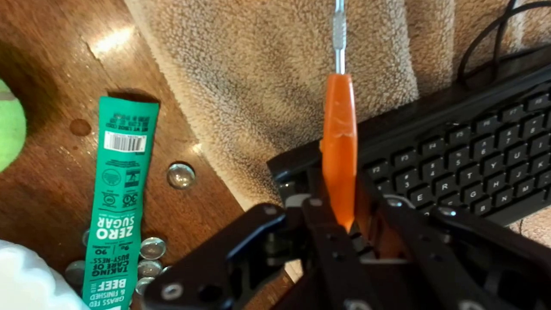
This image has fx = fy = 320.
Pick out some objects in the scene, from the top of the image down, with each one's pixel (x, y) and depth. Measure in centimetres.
tan towel: [248, 77]; 18.1 cm
green tennis ball: [13, 127]; 15.0 cm
green snack wrapper: [126, 128]; 18.3 cm
black keyboard: [484, 150]; 20.7 cm
white scalloped bowl: [27, 282]; 18.0 cm

